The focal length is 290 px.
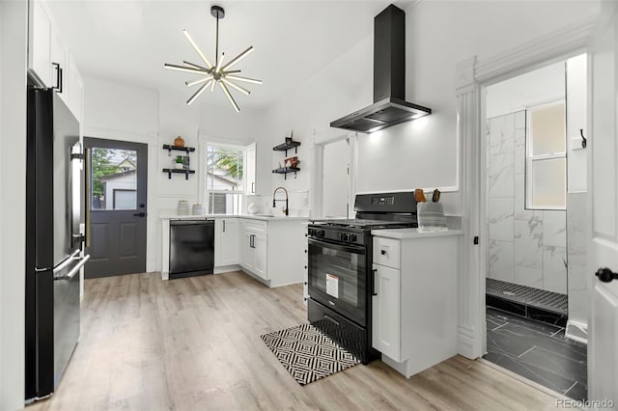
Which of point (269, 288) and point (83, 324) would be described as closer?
point (83, 324)

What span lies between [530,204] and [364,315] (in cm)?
283

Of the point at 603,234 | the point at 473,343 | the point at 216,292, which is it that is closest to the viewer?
the point at 603,234

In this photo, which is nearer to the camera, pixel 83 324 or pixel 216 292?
pixel 83 324

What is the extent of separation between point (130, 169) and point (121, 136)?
1.66ft

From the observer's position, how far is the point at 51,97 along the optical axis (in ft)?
5.21

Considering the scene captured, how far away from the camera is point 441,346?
2.03m

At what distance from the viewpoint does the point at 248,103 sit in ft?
17.3

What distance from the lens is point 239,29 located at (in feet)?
9.97

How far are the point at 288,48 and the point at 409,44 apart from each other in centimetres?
146

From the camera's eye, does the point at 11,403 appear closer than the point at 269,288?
Yes

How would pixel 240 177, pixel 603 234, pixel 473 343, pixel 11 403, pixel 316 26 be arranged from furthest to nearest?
pixel 240 177 → pixel 316 26 → pixel 473 343 → pixel 11 403 → pixel 603 234

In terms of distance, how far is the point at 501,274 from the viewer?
3682 millimetres

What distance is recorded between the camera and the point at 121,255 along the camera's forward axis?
174 inches

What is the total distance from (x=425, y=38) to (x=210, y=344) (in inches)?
120

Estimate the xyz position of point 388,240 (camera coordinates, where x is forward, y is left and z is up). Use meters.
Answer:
(1.86, -0.51, -0.22)

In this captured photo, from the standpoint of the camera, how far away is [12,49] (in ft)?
4.95

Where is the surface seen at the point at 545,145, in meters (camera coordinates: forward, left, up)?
(3.39, -2.74, 0.70)

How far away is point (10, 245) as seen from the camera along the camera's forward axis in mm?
1471

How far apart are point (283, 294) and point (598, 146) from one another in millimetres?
3042

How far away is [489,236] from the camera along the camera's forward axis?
151 inches

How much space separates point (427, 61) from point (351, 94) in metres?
1.02

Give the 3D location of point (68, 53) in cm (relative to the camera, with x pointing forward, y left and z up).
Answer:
(245, 201, 127)
